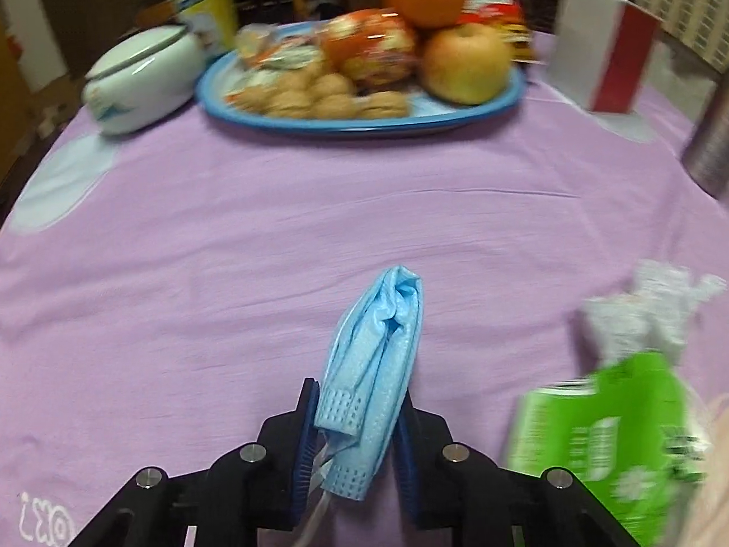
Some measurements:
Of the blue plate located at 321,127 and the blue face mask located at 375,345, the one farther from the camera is the blue plate.
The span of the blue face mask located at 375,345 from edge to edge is 2.5 centimetres.
